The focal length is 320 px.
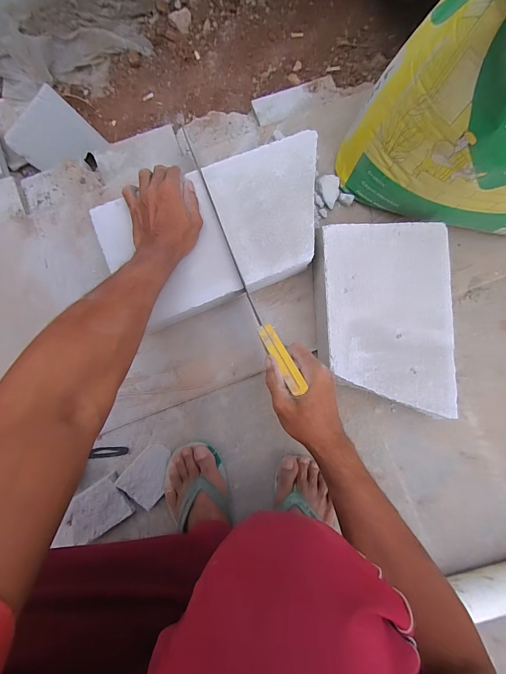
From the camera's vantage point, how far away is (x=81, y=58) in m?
0.80

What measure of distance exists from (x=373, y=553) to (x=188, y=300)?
0.39 meters

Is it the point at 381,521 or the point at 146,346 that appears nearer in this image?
the point at 381,521

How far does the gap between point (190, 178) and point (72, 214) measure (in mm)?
237

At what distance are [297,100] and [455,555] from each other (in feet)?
2.78

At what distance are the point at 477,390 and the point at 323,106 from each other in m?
0.58

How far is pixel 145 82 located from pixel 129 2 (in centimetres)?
16.0

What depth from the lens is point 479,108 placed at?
32.3 cm

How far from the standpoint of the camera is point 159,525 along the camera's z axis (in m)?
0.53

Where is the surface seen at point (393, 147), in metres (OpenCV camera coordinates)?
(0.191, -0.258, 0.429)

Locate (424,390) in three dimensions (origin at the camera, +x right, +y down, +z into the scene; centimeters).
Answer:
(26.1, 8.1, 48.2)

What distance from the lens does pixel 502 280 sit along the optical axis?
1.842 feet

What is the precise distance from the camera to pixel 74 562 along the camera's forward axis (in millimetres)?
333

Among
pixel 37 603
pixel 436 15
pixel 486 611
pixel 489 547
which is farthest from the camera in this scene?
pixel 489 547

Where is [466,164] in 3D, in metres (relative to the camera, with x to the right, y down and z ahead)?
(0.258, -0.209, 0.383)

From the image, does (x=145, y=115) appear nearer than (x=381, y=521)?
No

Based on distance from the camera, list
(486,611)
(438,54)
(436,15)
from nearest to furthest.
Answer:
(438,54)
(436,15)
(486,611)

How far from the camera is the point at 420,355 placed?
1.589 ft

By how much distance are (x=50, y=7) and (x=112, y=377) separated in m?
0.98

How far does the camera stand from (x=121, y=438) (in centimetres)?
54.5

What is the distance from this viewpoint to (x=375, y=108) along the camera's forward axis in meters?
0.44

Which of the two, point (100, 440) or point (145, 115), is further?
point (145, 115)

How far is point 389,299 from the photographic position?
48.1cm
